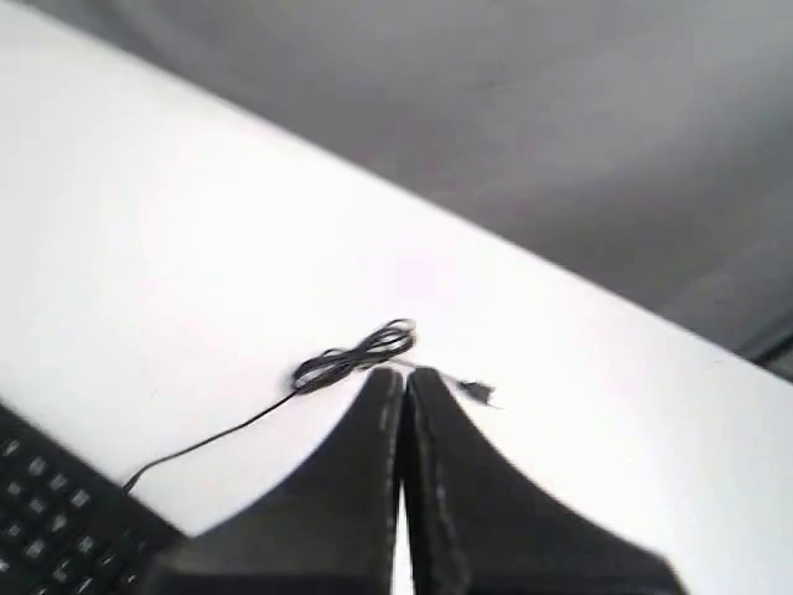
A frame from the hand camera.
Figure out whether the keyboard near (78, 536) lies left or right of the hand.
Pretty sure it's left.
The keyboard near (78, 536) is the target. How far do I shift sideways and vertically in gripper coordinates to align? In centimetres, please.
It's 20.8 cm left and 23.0 cm down.
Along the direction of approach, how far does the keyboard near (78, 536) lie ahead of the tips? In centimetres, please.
Around 22.1 cm forward.
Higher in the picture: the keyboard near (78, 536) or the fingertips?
The fingertips are higher in the picture.
